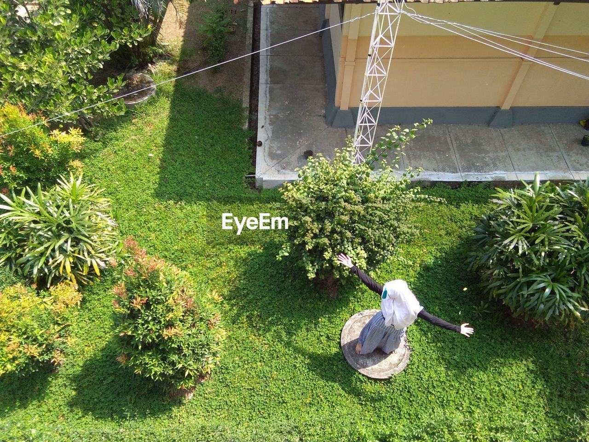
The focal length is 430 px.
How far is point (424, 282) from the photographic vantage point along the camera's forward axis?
596 cm

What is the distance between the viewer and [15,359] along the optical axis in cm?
469

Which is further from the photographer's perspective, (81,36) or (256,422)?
(81,36)

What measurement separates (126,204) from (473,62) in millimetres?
5987

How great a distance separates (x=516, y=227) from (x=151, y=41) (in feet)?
23.5

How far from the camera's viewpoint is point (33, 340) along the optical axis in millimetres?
4832

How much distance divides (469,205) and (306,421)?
4.07m

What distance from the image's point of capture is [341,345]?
5.41m

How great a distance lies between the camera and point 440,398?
507 centimetres

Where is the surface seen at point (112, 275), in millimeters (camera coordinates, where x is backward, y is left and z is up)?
(-5910, 2476, -738)

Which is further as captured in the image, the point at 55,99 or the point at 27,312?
the point at 55,99

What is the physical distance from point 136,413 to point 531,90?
7.77m

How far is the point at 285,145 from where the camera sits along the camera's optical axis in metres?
7.51

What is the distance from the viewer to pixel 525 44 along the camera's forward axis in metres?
6.71

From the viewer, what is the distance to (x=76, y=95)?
655 cm

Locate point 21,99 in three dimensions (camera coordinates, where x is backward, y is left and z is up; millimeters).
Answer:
(-6340, 3989, 1781)

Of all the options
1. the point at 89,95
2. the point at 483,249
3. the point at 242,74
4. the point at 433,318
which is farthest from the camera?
the point at 242,74

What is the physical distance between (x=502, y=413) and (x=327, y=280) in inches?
100

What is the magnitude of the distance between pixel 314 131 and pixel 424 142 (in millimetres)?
1934

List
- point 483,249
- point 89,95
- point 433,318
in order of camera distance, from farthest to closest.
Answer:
point 89,95, point 483,249, point 433,318

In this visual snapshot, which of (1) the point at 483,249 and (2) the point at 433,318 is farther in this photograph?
(1) the point at 483,249

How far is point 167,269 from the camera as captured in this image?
16.1 feet

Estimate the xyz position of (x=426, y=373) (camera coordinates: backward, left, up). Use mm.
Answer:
(-5242, -1601, -1840)
